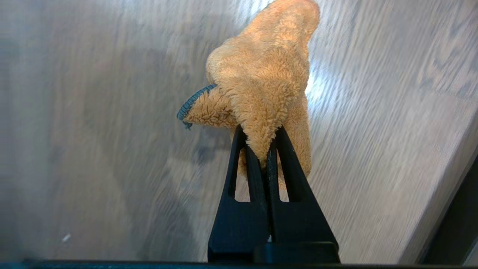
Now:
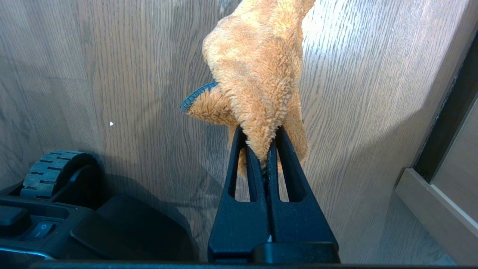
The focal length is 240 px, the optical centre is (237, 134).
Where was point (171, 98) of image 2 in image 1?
[133, 224]
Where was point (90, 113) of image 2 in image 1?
[45, 226]
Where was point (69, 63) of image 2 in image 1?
[32, 177]
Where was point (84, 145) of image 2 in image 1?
[32, 254]
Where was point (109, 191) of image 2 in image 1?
out of view
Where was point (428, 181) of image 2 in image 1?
out of view
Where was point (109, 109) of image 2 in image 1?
[67, 225]
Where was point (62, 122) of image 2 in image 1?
[12, 230]
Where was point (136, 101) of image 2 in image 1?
[97, 222]
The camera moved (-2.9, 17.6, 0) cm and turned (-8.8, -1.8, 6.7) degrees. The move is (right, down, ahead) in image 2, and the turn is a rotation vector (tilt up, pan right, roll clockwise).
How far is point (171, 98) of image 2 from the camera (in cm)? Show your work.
Match in image 1: (133, 224)
Lens distortion: small
With the camera's turn undone = (133, 224) rotated by (8.8, 1.8, -6.7) degrees = (155, 193)
Parallax in y = 193 - 98 = 95 px
Pixels from centre = 193 - 134 = 59 px
Depth = (focal length * move down - pixels from centre * move ahead) / parallax = (240 * 17.6 - 59 * 0) / 95 = (4224 - 0) / 95 = 4224 / 95 = 44.5 cm
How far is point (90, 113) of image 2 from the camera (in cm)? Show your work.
Match in image 1: (45, 226)
Lens distortion: small
With the camera's turn undone = (45, 226) rotated by (8.8, 1.8, -6.7) degrees = (75, 204)
Parallax in y = 204 - 113 = 91 px
Pixels from centre = 204 - 134 = 70 px
Depth = (focal length * move down - pixels from centre * move ahead) / parallax = (240 * 17.6 - 70 * 0) / 91 = (4224 - 0) / 91 = 4224 / 91 = 46.4 cm
